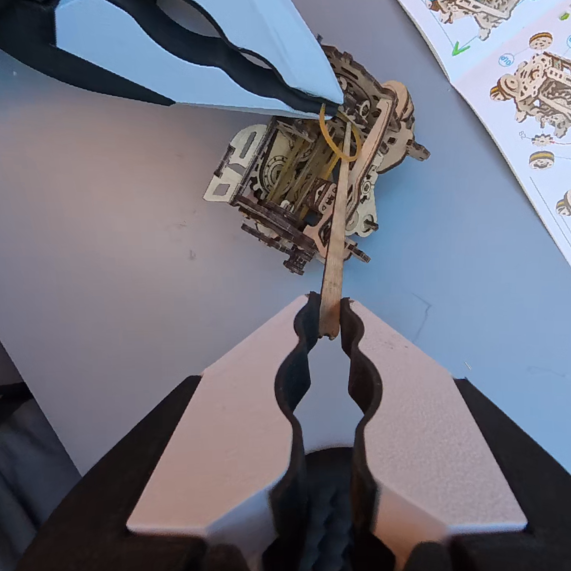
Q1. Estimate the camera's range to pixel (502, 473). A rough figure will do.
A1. 6 cm.

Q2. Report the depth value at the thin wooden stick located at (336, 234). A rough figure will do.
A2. 17 cm.

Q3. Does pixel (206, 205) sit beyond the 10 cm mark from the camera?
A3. Yes.

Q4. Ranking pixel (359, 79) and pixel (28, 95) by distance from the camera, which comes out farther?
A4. Pixel (28, 95).

